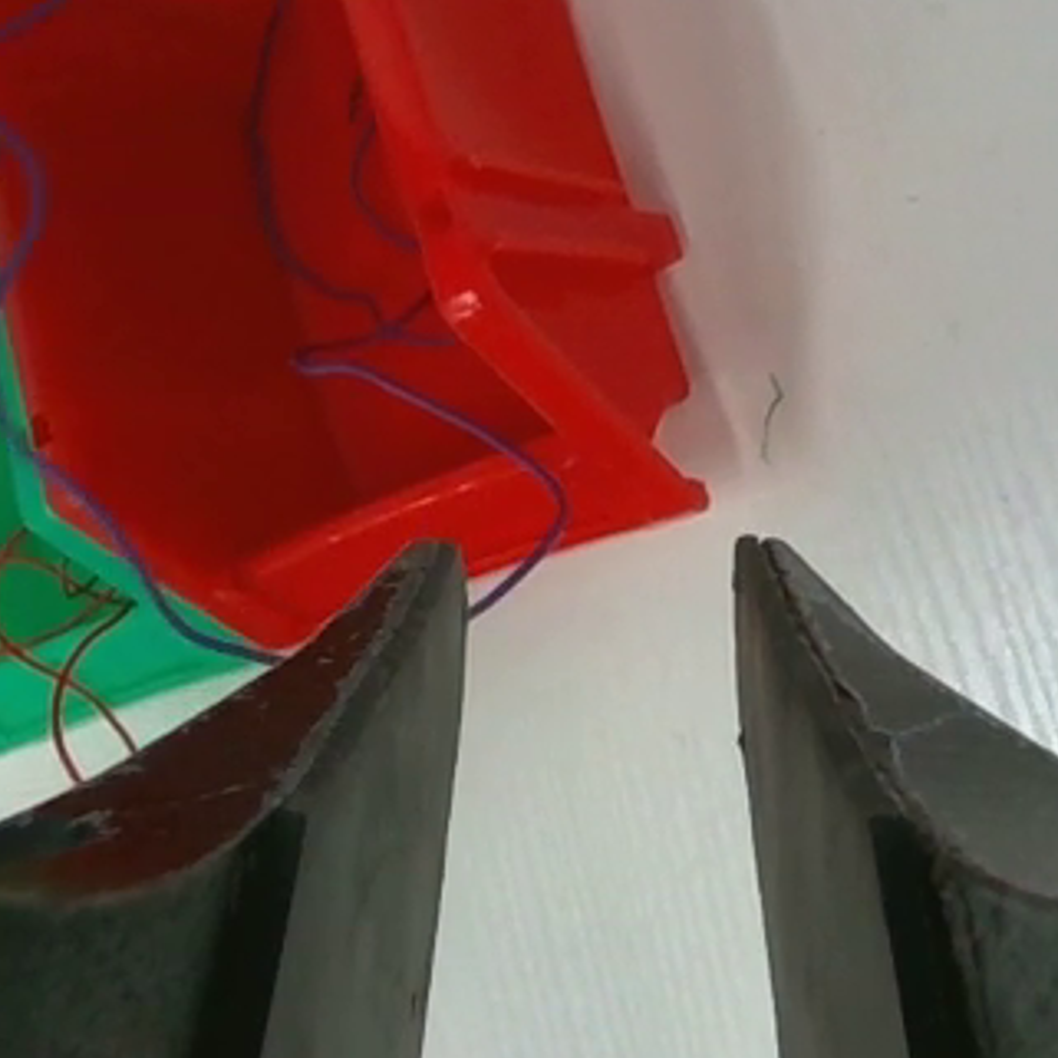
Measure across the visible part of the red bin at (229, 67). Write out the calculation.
Physical size ~ 12.0 cm
Edges: (50, 196), (570, 27)
Apparent size = sqrt((570 - 50)**2 + (196 - 27)**2) = 547 px
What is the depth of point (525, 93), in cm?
28.2
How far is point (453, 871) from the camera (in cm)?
34.1
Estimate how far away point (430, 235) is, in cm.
23.6
